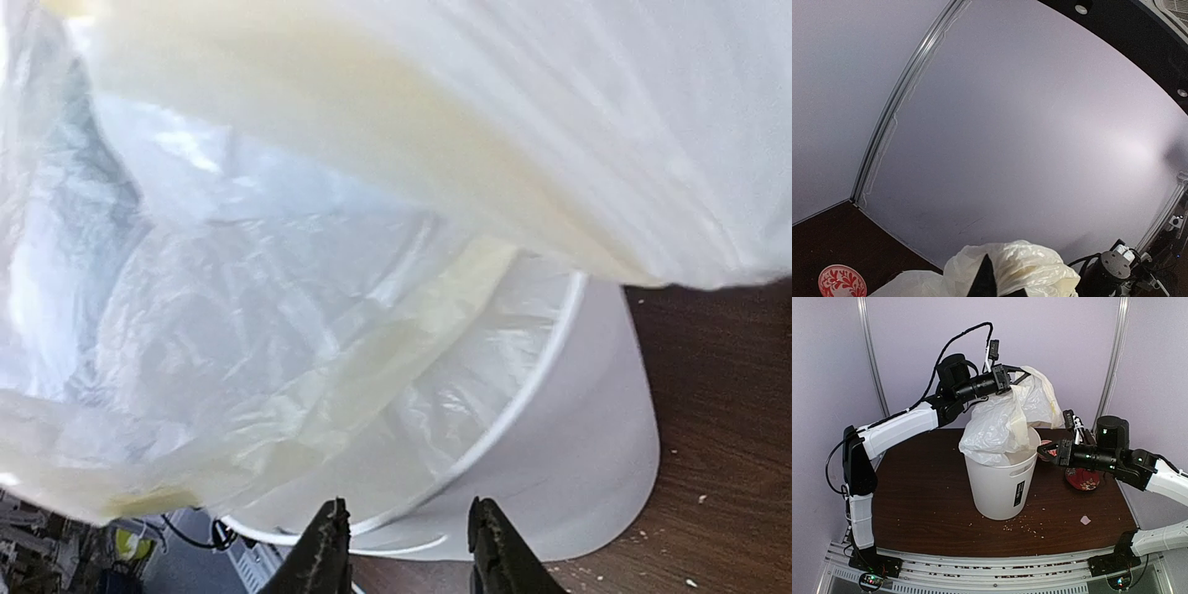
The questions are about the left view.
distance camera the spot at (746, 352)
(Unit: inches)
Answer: 11.0
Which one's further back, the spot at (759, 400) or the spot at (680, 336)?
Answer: spot at (680, 336)
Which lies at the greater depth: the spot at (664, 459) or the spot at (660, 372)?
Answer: spot at (660, 372)
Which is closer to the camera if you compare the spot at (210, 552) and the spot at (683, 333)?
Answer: spot at (683, 333)
